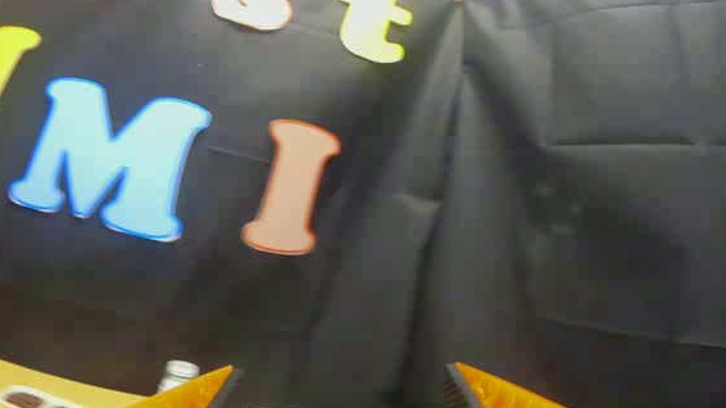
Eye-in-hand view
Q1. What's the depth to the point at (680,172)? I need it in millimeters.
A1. 503 mm from the camera.

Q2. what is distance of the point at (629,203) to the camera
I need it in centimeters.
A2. It's roughly 56.7 cm from the lens.

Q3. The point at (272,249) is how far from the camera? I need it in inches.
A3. Looks like 32.2 in.

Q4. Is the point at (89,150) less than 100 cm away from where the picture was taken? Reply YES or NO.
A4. YES

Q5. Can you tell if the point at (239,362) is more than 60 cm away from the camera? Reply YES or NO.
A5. YES

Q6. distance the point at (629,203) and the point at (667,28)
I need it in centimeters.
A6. About 37.3 cm, straight-line.

